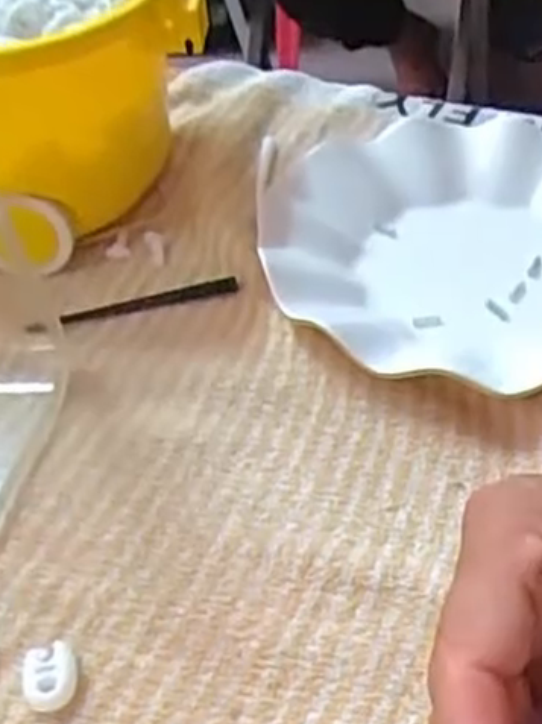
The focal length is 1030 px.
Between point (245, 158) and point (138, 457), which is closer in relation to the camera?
point (138, 457)

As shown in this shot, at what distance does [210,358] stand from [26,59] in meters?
0.128

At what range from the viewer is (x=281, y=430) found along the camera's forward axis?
37.8 centimetres

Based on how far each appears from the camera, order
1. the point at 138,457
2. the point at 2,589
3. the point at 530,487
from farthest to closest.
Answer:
the point at 138,457 → the point at 2,589 → the point at 530,487

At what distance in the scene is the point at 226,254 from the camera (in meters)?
0.448

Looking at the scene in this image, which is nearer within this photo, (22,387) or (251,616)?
(251,616)

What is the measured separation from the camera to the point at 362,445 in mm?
368

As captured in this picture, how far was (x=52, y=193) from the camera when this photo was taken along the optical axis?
0.433 metres

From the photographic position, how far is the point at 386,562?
32.8 centimetres

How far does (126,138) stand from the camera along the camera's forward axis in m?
0.452

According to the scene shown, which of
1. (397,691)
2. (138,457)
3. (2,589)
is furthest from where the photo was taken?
(138,457)

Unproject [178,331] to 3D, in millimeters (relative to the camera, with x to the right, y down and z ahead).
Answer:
(-37, -12, 419)

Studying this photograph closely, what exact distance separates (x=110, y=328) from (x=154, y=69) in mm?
110

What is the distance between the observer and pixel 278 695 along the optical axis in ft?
0.980

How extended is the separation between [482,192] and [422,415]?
0.151 meters

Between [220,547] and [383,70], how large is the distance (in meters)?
1.332

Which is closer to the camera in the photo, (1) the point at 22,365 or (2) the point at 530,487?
(2) the point at 530,487

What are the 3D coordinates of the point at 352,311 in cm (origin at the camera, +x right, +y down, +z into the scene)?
(3.3, -2.0, 40.8)

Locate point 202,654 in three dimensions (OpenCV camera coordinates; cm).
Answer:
(-2.0, 8.8, 31.1)

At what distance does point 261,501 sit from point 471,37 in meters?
1.424

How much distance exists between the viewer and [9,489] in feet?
1.190

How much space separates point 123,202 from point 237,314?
0.084 meters

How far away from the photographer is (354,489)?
1.166 feet
